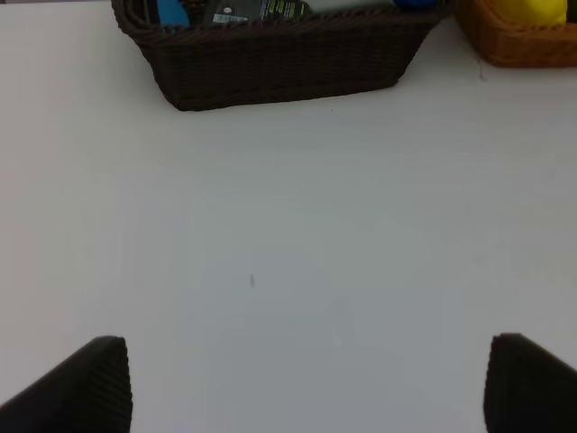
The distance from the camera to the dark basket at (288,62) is 0.502 metres.
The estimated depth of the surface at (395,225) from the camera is 0.472 metres.
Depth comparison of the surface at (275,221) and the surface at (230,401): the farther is the surface at (275,221).
